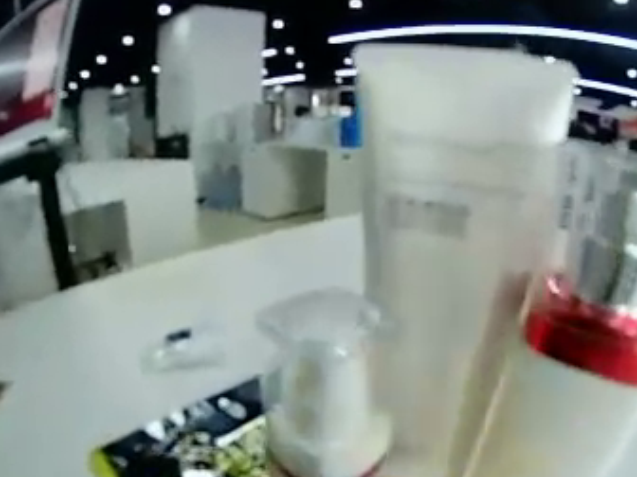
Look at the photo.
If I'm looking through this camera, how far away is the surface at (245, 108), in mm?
Roughly 3909 mm.

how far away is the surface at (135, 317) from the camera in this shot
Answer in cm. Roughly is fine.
Estimated at 34 cm.

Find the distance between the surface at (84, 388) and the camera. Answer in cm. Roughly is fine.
23 cm or so.

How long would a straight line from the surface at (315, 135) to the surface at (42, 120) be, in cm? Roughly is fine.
Close to 310 cm.

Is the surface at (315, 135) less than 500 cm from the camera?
yep

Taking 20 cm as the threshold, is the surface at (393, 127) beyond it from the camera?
nope

